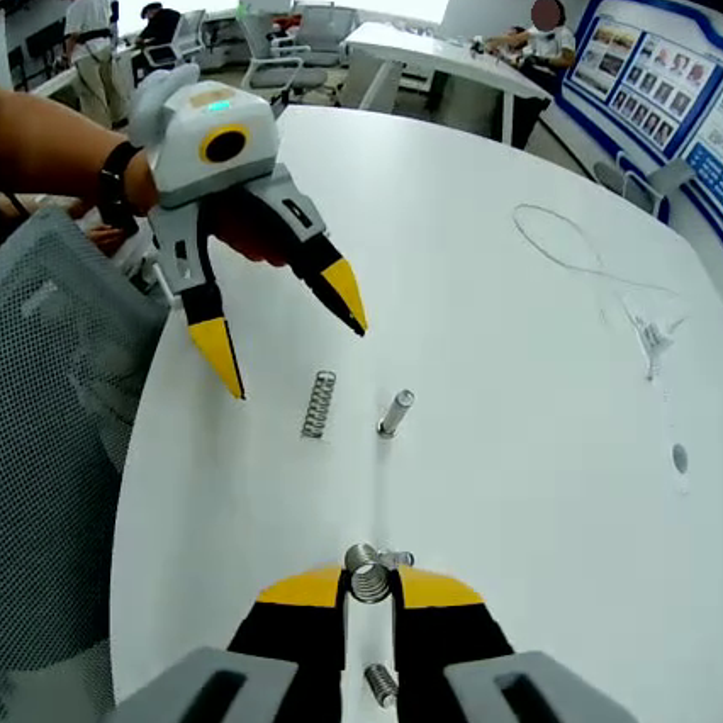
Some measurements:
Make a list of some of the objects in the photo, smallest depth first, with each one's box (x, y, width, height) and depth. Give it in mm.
black wristband: [98, 141, 43, 95]; 195 mm
metal bolt: [377, 390, 39, 50]; 270 mm

